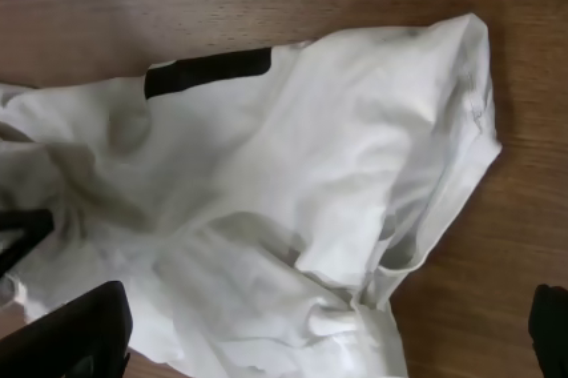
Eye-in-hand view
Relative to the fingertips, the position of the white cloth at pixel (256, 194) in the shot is higher.
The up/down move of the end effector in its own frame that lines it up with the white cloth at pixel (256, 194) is 6.4cm down.
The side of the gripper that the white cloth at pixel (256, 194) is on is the left.
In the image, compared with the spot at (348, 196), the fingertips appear lower.
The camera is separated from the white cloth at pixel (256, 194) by 26.0cm.
